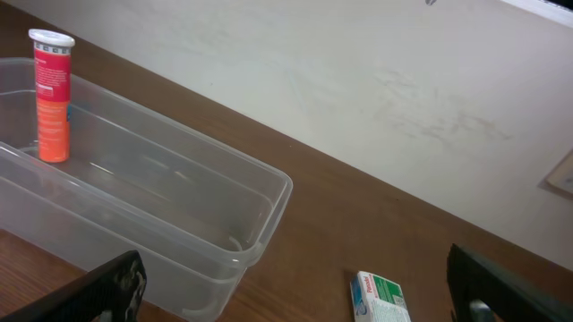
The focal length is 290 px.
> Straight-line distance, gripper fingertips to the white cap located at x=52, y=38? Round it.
roughly 32 cm
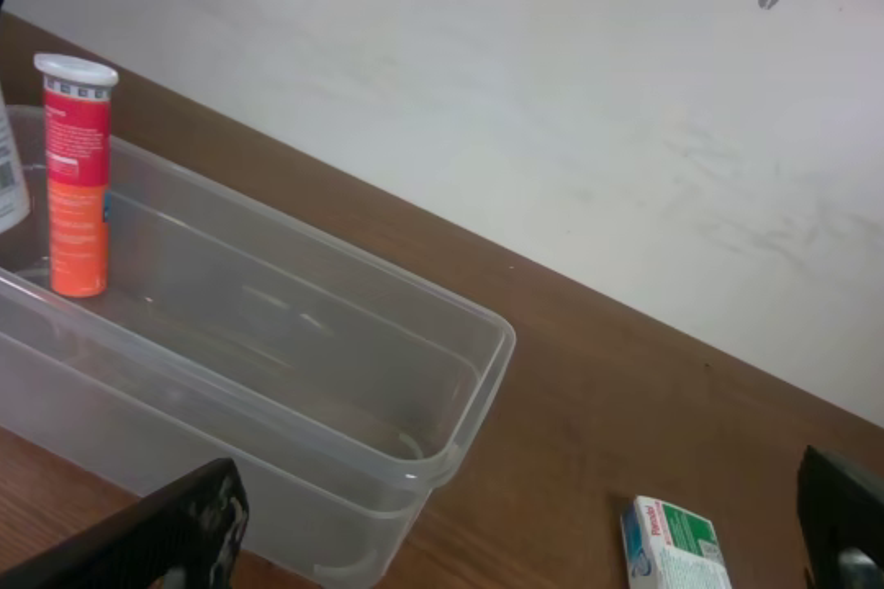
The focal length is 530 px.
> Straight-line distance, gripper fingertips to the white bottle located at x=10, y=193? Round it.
roughly 31 cm
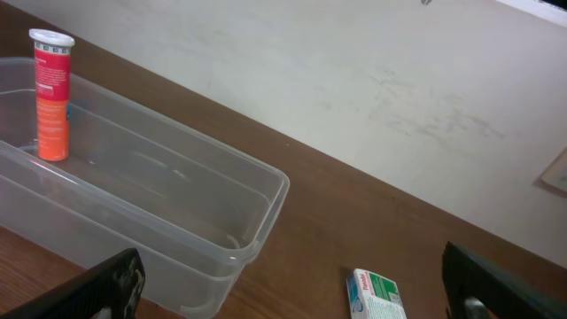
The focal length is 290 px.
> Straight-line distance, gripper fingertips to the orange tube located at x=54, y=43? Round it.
roughly 31 cm
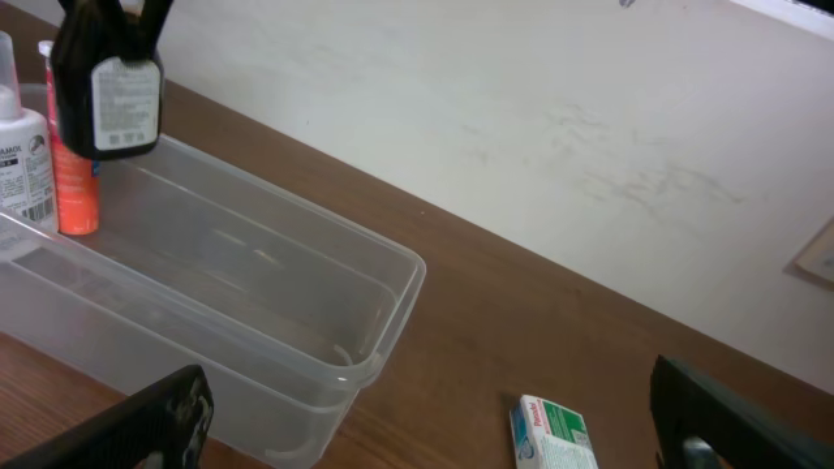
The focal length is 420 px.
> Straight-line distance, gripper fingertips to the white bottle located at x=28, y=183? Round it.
roughly 32 cm
